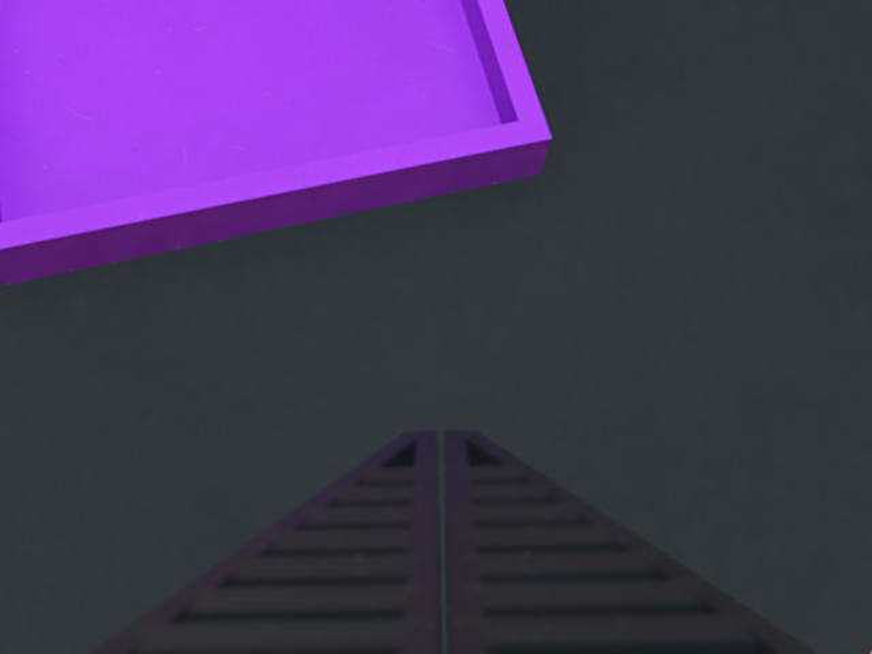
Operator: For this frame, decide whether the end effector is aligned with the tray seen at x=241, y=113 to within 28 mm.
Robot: Nope
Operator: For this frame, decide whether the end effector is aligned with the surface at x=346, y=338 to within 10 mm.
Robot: Nope
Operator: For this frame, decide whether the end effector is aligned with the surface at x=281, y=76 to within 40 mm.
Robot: Nope
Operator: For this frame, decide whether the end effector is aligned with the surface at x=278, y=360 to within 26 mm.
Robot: Nope
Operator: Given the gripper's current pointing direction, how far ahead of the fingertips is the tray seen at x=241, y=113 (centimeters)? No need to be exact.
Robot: 11
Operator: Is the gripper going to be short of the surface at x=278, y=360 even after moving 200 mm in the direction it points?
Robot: Nope
